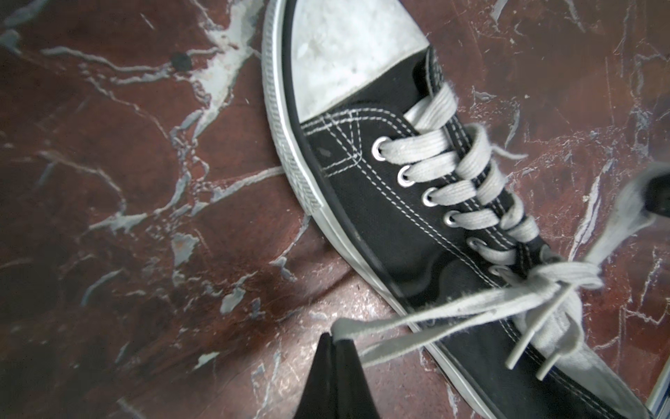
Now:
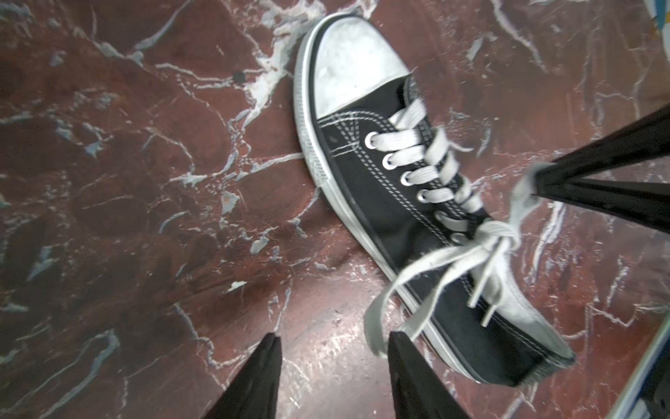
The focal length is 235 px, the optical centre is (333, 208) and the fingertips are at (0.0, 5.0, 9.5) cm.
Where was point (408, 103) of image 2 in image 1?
[432, 91]
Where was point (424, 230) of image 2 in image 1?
[454, 262]
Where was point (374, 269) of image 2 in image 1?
[386, 307]
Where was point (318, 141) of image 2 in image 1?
[302, 156]
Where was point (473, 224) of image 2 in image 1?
[524, 256]
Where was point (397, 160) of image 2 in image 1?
[417, 174]
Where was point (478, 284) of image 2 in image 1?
[528, 332]
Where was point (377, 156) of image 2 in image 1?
[388, 171]
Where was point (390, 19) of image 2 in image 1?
out of view
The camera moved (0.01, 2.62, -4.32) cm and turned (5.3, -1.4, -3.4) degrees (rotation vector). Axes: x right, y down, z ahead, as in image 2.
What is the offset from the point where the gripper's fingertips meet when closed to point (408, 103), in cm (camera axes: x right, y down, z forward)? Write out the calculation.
In image 1: (432, 91)
Lens distortion: small
Corrected for the turn = (432, 91) rotated by (-5.3, 1.4, 3.4) degrees = (441, 122)
Shift in x = 441 - 408 = 33 px
Pixels from centre = 441 - 333 = 108 px
Depth = (focal length * move right - pixels from centre * move ahead) / shift = (235 * 0.01 - 108 * (-4.32)) / 33 = (2.35 - (-466.56)) / 33 = 468.91 / 33 = 14.2 cm
Right of the camera ≈ 4.5 cm
Down from the camera ≈ -6.0 cm
Offset = (right, down, depth) - fingertips = (4.5, -6.0, 14.2) - (0.0, 5.0, 9.5) = (4.5, -11.0, 4.7) cm
Between the fingers? no
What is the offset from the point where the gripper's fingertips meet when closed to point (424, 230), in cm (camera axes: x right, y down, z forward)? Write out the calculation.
In image 1: (454, 262)
Lens distortion: small
Corrected for the turn = (454, 262) rotated by (-5.3, 1.4, 3.4) degrees = (461, 294)
Shift in y = 294 - 230 = 64 px
Pixels from centre = 294 - 208 = 86 px
Depth = (focal length * move down - pixels from centre * move ahead) / shift = (235 * 2.62 - 86 * (-4.32)) / 64 = (615.7 - (-371.52)) / 64 = 987.22 / 64 = 15.4 cm
Right of the camera = (x - centre x) * depth / focal length = (424 - 333) * 15.4 / 235 = 6.0 cm
Down from the camera = (y - centre y) * depth / focal length = (230 - 208) * 15.4 / 235 = 1.4 cm
Offset = (right, down, depth) - fingertips = (6.0, 1.4, 15.4) - (0.0, 5.0, 9.5) = (6.0, -3.6, 5.9) cm
Between the fingers? no
